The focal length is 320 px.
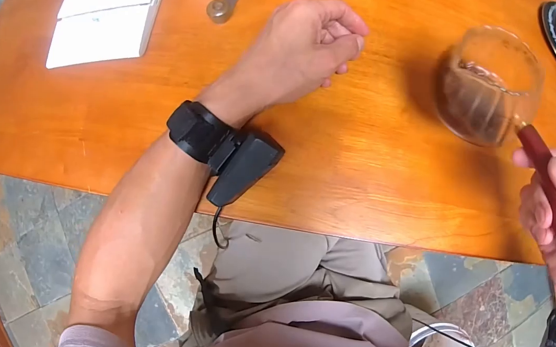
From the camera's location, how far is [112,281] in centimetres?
23.0

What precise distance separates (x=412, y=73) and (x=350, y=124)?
3.73 inches

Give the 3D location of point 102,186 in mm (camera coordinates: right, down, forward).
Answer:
(-181, 8, 294)

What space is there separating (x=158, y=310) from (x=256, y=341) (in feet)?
2.694

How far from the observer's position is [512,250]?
0.933 ft

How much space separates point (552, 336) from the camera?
15.3cm

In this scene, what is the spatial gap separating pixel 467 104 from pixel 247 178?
18.2 centimetres

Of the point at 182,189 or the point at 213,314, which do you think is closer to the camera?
the point at 182,189

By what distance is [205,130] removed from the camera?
233mm

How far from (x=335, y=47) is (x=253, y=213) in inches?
6.50

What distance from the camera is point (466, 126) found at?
0.218m

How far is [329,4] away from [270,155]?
0.139 m

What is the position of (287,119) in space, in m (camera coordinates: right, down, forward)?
(0.008, -0.050, 0.296)

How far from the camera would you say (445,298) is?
39.23 inches

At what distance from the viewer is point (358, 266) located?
17.96 inches

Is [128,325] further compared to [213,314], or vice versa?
[213,314]

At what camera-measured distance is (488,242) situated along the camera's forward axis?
0.288 m

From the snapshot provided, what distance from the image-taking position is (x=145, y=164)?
0.794 feet

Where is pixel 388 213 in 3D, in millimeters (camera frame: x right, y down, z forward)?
(106, 37, 296)

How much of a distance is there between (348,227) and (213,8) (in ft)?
0.836
